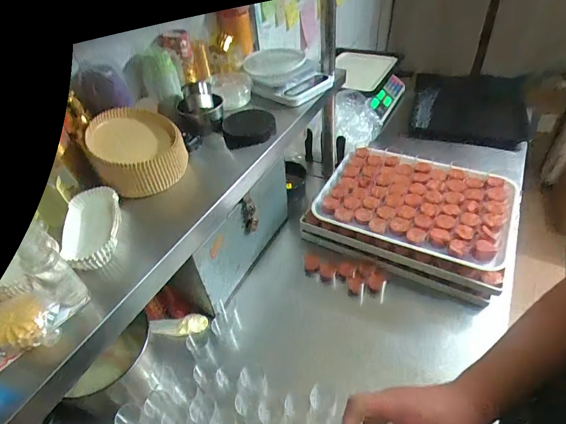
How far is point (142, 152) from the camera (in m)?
0.573
